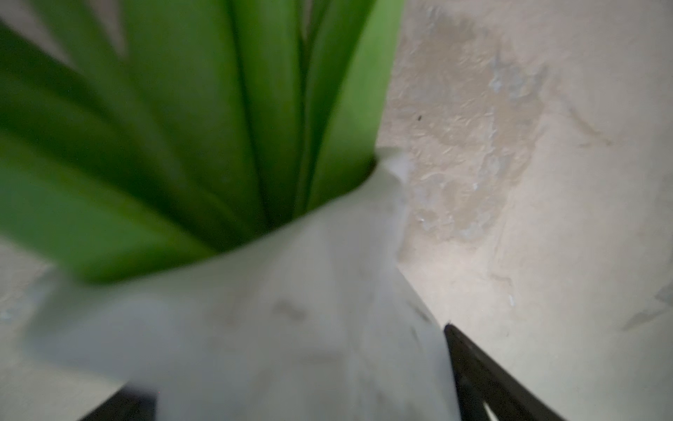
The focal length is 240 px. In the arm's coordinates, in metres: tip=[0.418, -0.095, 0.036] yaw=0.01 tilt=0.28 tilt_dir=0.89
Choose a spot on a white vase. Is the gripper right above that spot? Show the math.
White vase: pixel (211, 349)
Spot straight below the gripper: (313, 303)
Gap right in the picture ≈ -0.033 m
Gap up in the picture ≈ 0.021 m (measured parallel to the ground, though from here the point appears below the landing spot)
Picture right, in the arm's axes = (cos(yaw), sin(yaw)) = (cos(0.01), sin(0.01)) = (1.000, 0.010)
Picture up, in the arm's axes = (-sin(yaw), cos(yaw)) = (-0.010, 1.000)
Move = gap right * picture right + gap up * picture up = -0.033 * (1.000, 0.010) + 0.021 * (-0.010, 1.000) = (-0.033, 0.021) m
Target = tip + move = (0.418, -0.095) + (-0.033, 0.021) = (0.385, -0.074) m
Distance to move = sqrt((-0.033)^2 + 0.021^2) = 0.039 m
Lined up (within 0.02 m)? 0.039 >= 0.02, so no
